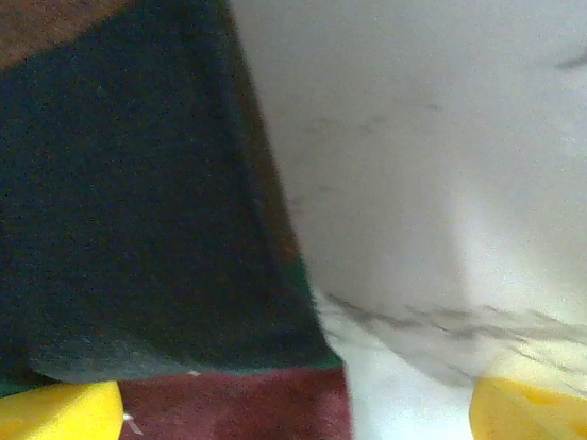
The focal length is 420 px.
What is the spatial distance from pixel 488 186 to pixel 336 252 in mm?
31

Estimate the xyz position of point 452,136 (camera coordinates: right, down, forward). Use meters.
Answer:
(0.026, -0.014, 0.070)

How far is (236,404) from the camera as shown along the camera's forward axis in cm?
10.4

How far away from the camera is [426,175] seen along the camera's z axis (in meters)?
0.07

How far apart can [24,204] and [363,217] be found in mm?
65

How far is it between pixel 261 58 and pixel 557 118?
0.159 feet

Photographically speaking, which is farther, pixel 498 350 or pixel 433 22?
pixel 498 350

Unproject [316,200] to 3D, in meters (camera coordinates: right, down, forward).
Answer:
(0.004, -0.004, 0.082)

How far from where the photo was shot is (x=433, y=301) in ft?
0.28

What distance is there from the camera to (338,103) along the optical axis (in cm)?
7.2

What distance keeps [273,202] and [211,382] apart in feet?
0.18

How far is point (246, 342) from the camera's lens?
0.258 ft

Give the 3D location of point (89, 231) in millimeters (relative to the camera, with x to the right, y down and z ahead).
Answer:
(-38, 2, 78)

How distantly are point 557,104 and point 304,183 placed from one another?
43mm

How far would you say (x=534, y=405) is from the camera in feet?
0.24

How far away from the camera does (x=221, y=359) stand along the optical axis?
0.263 feet

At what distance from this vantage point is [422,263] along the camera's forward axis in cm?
8.2

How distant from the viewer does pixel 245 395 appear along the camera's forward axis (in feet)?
0.34

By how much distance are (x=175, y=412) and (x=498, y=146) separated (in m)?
0.10

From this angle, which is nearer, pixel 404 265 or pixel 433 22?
pixel 433 22
